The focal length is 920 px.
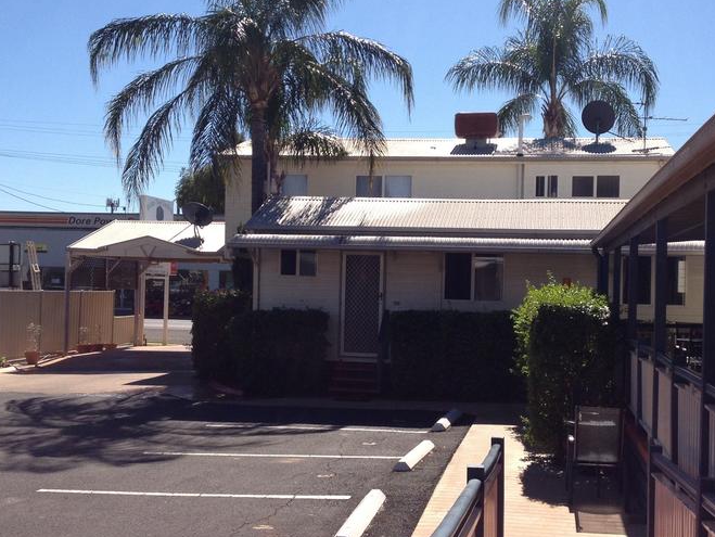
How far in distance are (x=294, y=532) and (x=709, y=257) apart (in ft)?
14.6

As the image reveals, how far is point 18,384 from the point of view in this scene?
783 inches

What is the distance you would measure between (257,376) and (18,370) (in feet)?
23.1

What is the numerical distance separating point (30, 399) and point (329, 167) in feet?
32.7

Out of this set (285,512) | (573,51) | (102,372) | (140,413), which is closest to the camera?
(285,512)

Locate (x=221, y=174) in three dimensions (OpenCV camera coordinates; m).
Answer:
(-3.12, -2.18, 21.37)

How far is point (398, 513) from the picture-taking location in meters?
9.03

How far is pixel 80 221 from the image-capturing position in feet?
162

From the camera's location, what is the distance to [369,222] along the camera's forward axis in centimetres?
1985

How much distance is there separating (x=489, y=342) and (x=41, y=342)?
12984 millimetres

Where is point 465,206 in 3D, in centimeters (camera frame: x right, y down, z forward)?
(248, -141, 2095)

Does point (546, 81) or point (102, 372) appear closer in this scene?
point (102, 372)

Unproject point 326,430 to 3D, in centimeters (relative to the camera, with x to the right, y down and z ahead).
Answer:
(-49, 255, 1456)

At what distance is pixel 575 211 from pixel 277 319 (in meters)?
6.93

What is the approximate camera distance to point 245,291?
20774 millimetres

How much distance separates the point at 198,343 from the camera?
20509 mm

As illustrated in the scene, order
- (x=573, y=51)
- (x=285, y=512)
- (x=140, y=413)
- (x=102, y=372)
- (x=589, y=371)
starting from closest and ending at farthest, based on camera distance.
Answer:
(x=285, y=512), (x=589, y=371), (x=140, y=413), (x=102, y=372), (x=573, y=51)

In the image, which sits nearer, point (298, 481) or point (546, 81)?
point (298, 481)

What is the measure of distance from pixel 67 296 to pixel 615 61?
18839mm

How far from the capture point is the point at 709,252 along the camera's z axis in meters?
6.29

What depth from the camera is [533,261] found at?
1896 centimetres

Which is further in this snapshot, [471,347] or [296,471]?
[471,347]

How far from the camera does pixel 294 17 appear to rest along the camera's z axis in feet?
68.2
